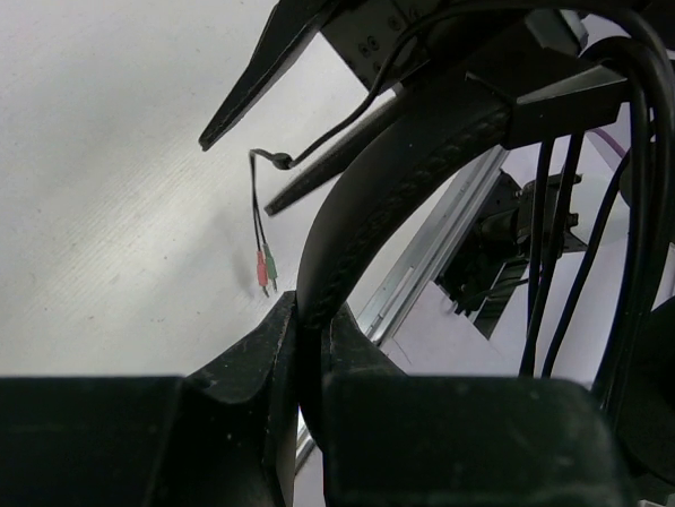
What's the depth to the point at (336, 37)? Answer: 19.8 cm
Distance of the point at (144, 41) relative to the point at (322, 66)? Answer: 19.4 cm
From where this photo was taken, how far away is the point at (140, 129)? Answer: 41.5 cm
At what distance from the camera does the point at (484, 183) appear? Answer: 60.6 cm
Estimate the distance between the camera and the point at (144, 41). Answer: 42.8 cm
